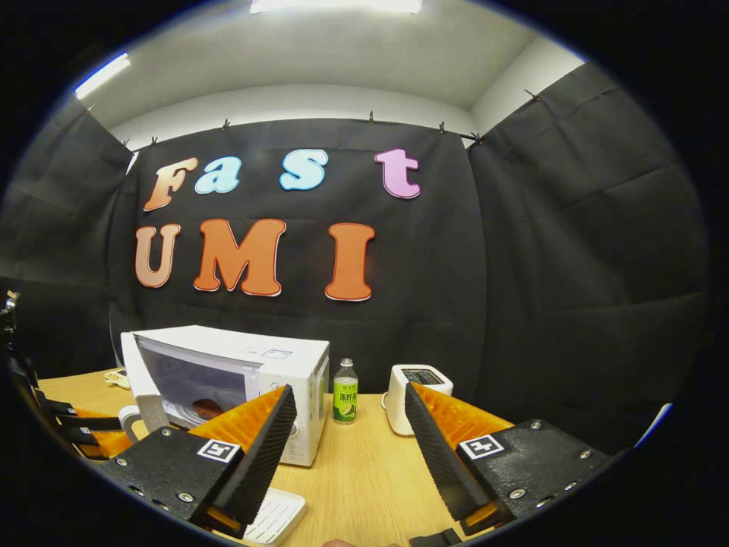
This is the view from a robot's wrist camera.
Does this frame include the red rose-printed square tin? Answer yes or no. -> no
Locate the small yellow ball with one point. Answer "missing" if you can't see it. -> missing
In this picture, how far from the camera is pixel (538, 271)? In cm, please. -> 63.9 centimetres
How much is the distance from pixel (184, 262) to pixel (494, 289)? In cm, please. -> 118.4 centimetres
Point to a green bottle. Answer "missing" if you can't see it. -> (345, 391)
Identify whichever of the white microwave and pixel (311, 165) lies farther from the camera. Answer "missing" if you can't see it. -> pixel (311, 165)
